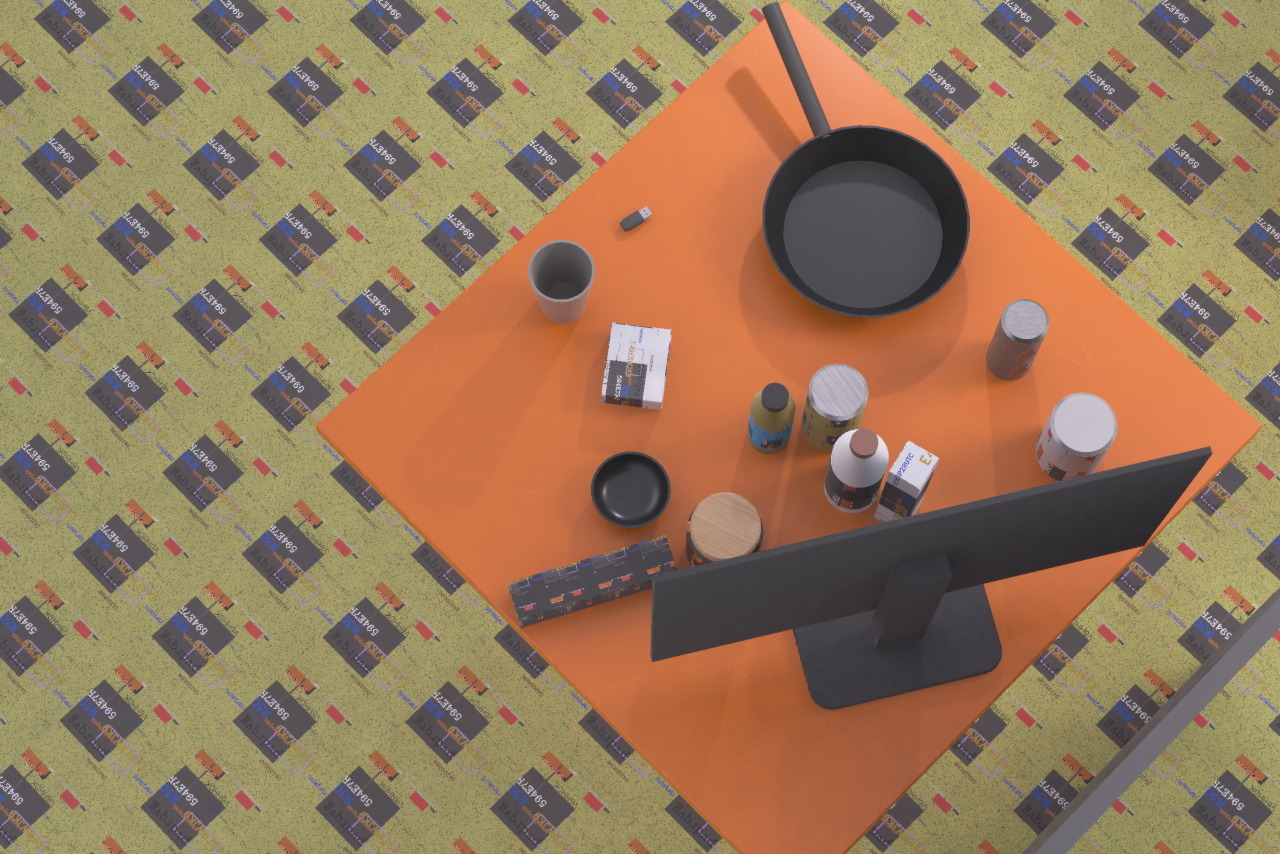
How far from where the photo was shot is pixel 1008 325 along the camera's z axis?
2763mm

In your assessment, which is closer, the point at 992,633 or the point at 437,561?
the point at 992,633

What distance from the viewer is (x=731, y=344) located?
289.7 cm

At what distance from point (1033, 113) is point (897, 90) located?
8.40 inches

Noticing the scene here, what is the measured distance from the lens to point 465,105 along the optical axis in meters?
3.896

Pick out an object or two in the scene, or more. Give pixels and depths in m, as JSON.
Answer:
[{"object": "can", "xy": [1076, 436], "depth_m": 2.749}, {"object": "monitor", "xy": [902, 578], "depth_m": 2.524}]

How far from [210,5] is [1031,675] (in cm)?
163.8

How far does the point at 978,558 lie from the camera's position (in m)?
2.597

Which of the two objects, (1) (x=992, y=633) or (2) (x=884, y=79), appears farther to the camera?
(2) (x=884, y=79)

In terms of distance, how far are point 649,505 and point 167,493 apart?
112.0cm

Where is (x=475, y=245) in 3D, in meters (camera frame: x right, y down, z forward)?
(-0.250, -0.276, 3.824)

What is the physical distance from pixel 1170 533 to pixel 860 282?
0.987 meters

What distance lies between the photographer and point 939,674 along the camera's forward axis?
276.9 cm

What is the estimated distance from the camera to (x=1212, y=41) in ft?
12.906

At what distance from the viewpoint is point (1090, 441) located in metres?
2.747

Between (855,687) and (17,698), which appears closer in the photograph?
(855,687)

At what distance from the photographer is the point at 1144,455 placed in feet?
9.377

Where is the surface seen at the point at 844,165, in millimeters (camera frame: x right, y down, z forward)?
(241, -308, 2962)
